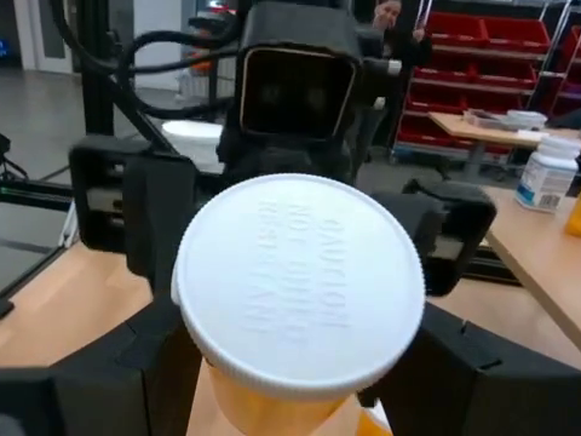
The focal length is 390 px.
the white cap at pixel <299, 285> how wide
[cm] 4.2
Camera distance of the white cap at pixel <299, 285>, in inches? 2.6
